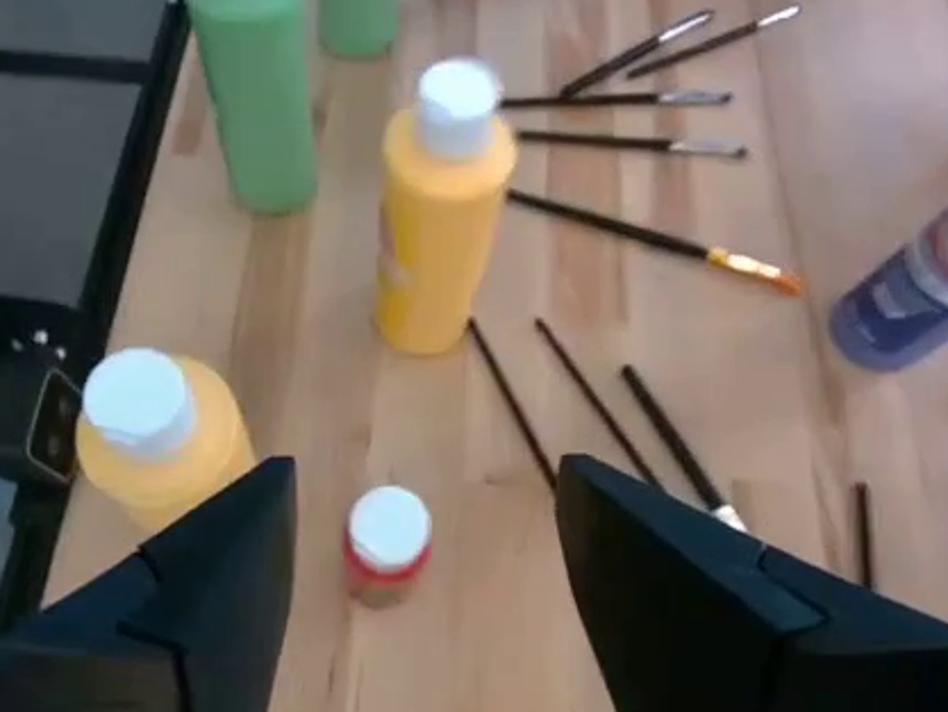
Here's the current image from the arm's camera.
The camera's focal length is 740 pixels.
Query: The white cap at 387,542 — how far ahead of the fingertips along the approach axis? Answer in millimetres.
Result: 116
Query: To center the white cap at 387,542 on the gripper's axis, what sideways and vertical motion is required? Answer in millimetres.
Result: left by 6, then down by 86
